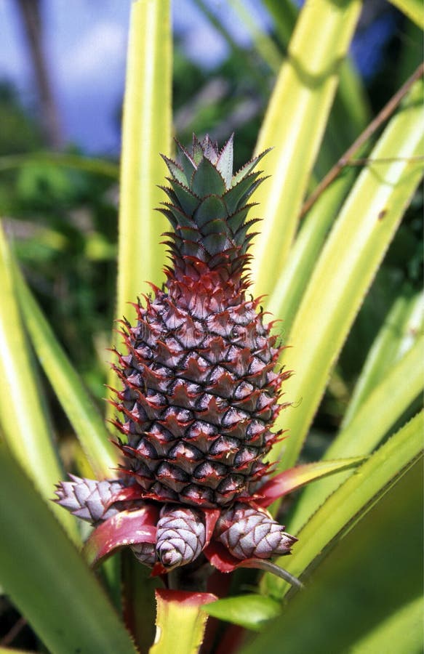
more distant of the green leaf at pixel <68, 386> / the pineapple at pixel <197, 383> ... The green leaf.
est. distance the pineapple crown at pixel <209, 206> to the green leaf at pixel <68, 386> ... 21 cm.
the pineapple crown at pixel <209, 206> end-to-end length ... 8 cm.
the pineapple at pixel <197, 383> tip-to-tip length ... 25 cm.
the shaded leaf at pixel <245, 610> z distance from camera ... 45 cm.
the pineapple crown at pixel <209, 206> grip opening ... 6 cm.
